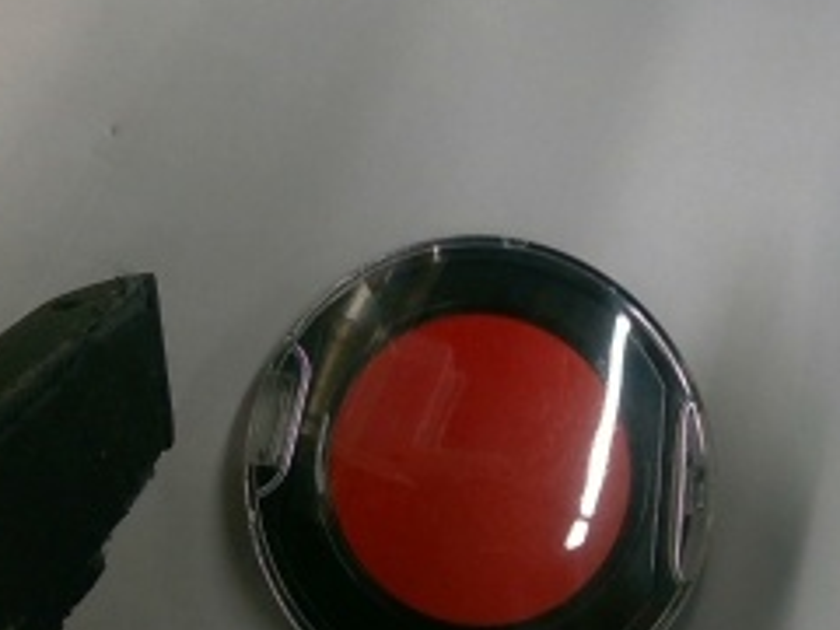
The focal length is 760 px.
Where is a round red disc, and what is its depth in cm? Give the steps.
Pixel: (477, 477)
Edge pixels: (479, 316), (479, 624)
Size in the image = 624 - 316 = 308 px
Actual size ≈ 4.1 cm
Distance from the camera = focal length · actual size / size in the image = 760 · 4.1 / 308 = 10.1 cm
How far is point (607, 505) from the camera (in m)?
0.103
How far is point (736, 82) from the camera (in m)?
0.139
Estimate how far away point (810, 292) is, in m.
0.125
